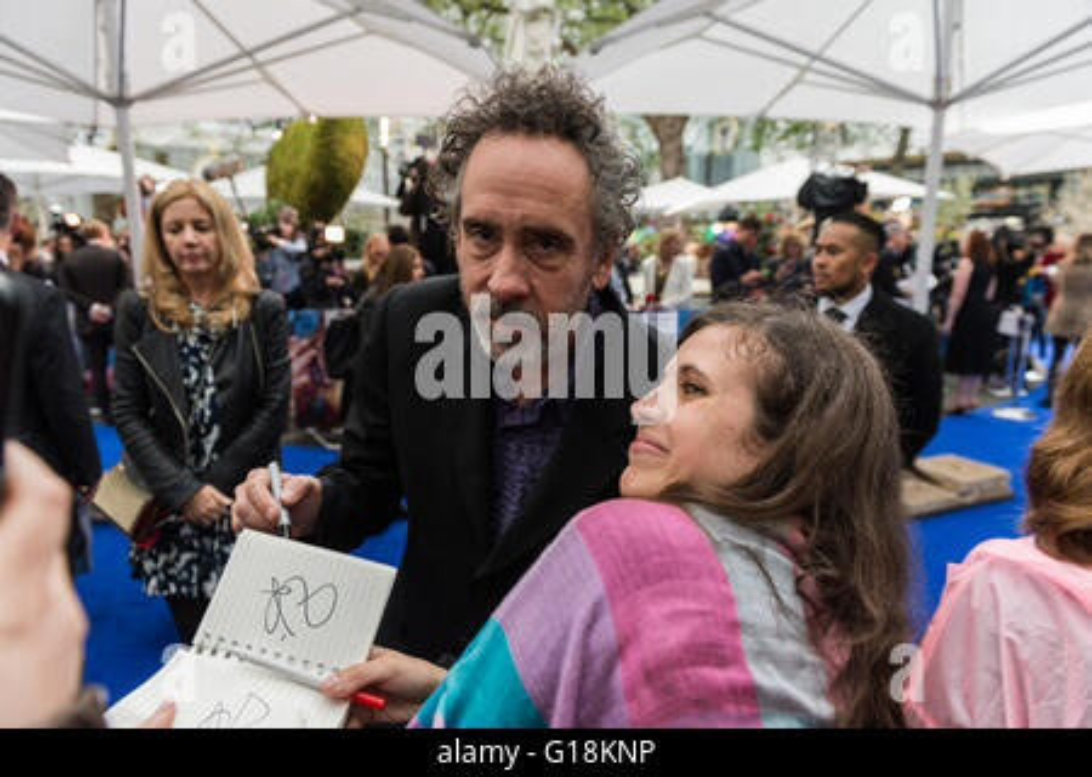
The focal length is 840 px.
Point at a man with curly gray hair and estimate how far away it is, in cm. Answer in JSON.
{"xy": [457, 438], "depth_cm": 108.3}
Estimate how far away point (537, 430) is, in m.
1.091
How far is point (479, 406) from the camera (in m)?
1.082
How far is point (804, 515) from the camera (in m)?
0.824
